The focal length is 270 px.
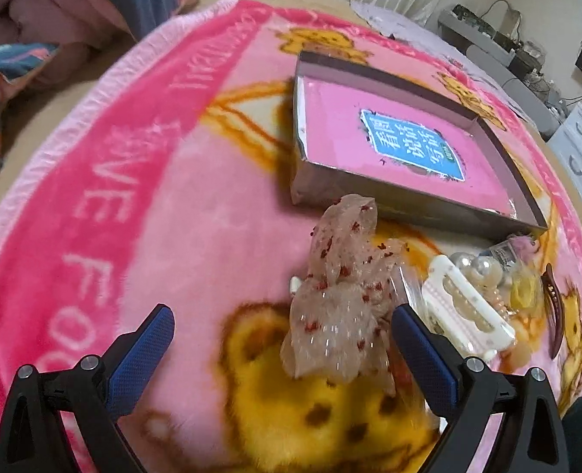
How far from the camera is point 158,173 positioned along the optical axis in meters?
0.175

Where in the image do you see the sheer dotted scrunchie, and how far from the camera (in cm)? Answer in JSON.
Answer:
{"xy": [335, 293], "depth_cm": 10.6}

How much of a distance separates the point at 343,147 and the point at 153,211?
0.167 m

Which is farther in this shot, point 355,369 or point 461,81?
point 461,81

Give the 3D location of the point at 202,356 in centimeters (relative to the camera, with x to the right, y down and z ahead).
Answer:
(-4.4, 6.0, 11.8)

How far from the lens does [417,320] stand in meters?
0.094

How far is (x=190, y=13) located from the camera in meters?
0.341

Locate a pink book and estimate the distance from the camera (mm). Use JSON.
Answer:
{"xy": [402, 146], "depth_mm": 250}

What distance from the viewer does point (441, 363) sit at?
7.0 centimetres

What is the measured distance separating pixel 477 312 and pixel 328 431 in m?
0.104

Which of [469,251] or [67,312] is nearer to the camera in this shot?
[67,312]

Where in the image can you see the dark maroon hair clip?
(555, 301)

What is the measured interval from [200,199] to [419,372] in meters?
0.158

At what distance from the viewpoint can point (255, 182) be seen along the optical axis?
7.37 inches

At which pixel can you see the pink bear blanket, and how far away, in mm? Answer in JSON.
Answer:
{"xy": [177, 202], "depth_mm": 164}

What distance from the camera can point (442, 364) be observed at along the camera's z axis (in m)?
0.069

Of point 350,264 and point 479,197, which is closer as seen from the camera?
point 350,264

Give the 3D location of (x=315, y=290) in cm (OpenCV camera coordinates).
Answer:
(1.0, 2.2, 10.8)

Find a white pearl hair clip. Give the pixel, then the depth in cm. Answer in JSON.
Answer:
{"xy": [464, 301], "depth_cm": 12.9}

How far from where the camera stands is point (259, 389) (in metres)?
0.114

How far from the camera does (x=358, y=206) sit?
0.116 m

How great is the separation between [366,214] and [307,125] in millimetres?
151
